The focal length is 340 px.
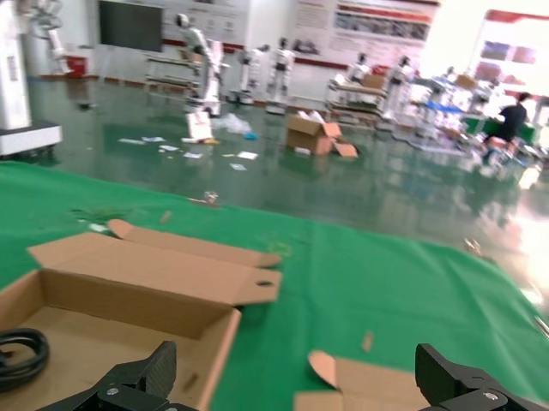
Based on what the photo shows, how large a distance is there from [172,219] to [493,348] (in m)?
0.563

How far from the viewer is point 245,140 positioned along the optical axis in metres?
4.498

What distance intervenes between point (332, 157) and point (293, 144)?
20.85 inches

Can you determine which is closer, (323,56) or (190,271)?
(190,271)

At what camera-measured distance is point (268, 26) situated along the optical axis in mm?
6082

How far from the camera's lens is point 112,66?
20.472ft

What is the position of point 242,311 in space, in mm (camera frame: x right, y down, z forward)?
(-45, 139, 449)

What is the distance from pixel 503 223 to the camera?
11.080ft

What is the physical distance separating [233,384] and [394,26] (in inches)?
260.99

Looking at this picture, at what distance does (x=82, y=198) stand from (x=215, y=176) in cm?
257.7

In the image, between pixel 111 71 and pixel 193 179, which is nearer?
pixel 193 179

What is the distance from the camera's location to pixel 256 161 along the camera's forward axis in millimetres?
3798

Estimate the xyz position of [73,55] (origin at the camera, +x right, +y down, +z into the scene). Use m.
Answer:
(-3.748, -2.823, 6.136)

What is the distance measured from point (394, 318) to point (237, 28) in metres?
6.713

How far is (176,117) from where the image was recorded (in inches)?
195.89

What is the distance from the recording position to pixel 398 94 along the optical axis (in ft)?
18.999

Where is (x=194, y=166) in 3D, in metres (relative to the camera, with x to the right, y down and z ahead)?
(-0.824, -0.415, 3.379)

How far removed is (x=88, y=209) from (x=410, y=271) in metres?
0.612

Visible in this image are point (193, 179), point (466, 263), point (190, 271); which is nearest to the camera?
point (190, 271)

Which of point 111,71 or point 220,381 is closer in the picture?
point 220,381

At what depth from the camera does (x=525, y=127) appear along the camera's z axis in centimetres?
507.0

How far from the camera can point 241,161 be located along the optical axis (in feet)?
12.293

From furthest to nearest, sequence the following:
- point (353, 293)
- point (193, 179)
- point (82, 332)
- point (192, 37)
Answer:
point (192, 37) > point (193, 179) > point (353, 293) > point (82, 332)
